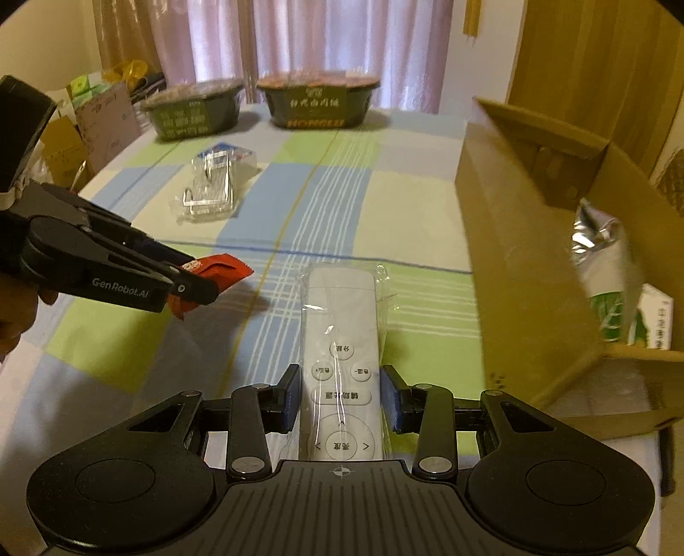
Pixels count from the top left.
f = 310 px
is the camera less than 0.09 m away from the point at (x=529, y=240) No
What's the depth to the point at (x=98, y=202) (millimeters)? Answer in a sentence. The distance between the lens and the point at (x=98, y=202) is 378 mm.
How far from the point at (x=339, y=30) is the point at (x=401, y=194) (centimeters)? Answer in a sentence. Measured in 3D, the distance from the point at (x=401, y=194) to the point at (x=339, y=30) is 123.9 cm.
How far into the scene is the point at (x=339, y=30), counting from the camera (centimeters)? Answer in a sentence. The range from the camera to the point at (x=339, y=30) is 104.4 cm.
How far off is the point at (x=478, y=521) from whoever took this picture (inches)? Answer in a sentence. In this image, the depth of the point at (x=478, y=521) is roughly 1.6 in.
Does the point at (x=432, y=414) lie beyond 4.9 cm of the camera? Yes
